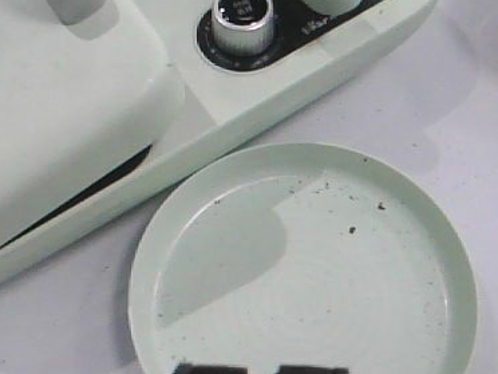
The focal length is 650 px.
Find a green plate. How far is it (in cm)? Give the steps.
Pixel: (296, 254)
Endpoints: (141, 240), (475, 326)
Size in the image = sqrt((475 - 141)**2 + (326 - 240)**2) = 345 px
Real size ~ 18.4 cm
Distance = focal length * real size / size in the image = 650 * 18.4 / 345 = 34.7 cm
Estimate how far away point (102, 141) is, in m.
0.291
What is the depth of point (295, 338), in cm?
35.3
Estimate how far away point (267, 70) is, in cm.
35.4
